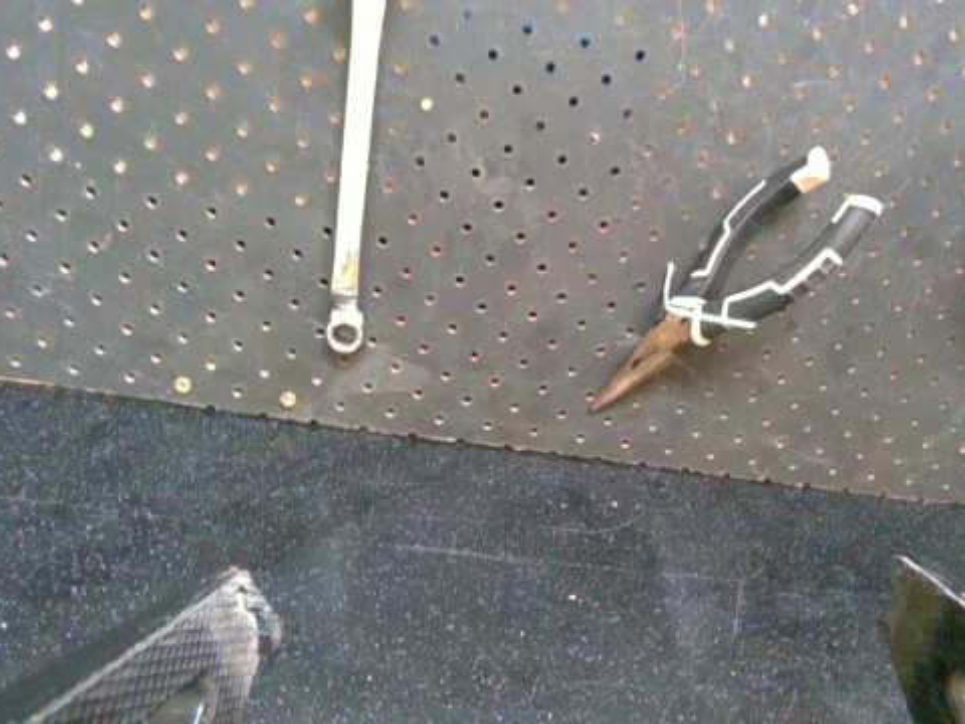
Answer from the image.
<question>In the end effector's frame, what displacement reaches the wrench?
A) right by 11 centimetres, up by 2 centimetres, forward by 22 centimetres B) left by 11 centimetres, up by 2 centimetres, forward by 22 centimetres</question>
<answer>B</answer>
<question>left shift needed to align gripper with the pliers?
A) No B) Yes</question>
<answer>A</answer>
